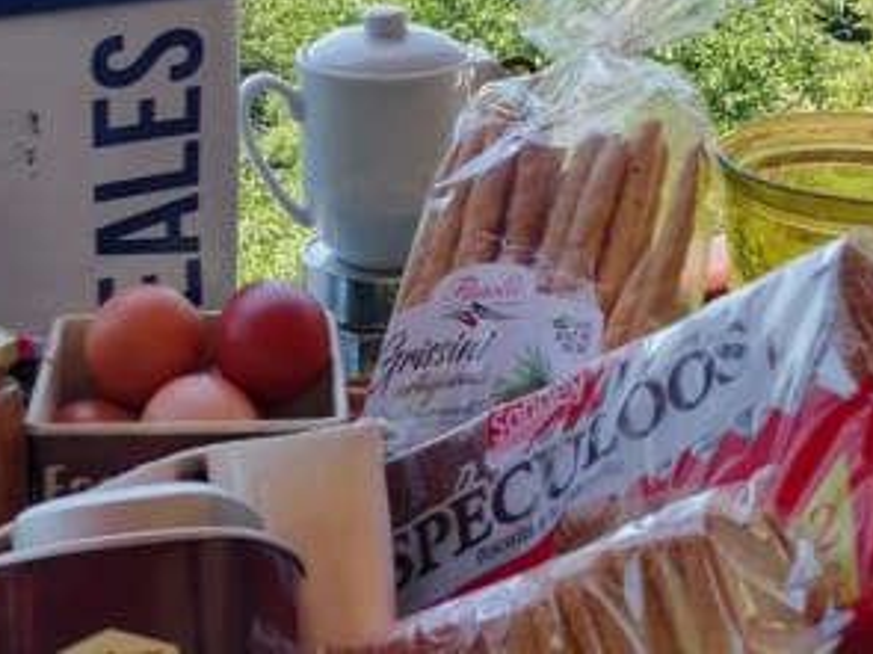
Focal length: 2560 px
Does the white ceramic coffee pot at (368, 131) surpass 26 centimeters in width?
=> nope
How far is the white ceramic coffee pot at (368, 131) from me, looking through this camera?
=> The depth is 113.0 centimeters.
